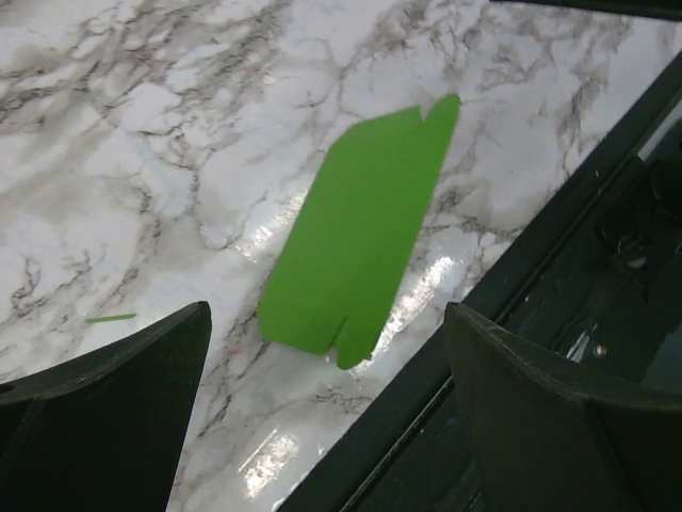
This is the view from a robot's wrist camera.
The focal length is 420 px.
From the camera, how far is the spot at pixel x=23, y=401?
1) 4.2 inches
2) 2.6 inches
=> 2)
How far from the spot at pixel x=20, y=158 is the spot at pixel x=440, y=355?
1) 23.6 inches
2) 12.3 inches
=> 2)
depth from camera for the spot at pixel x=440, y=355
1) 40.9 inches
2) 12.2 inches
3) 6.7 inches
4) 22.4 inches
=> 2)
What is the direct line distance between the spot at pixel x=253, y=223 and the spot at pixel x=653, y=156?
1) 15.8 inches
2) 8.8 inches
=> 1)
